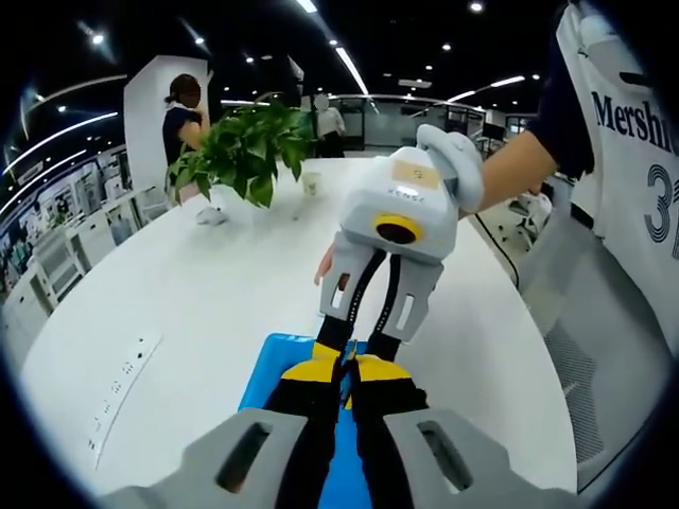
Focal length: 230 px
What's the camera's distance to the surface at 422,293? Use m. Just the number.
0.156

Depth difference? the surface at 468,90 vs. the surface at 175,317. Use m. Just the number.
3.555

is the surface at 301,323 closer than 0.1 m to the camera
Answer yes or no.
no

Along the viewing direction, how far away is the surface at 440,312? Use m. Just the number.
0.294

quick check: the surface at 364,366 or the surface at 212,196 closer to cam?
surface at 364,366

